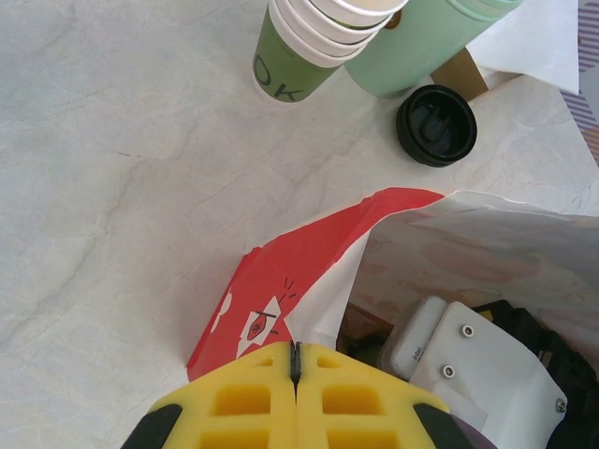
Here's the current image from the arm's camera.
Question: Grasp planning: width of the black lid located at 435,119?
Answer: 8.9 cm.

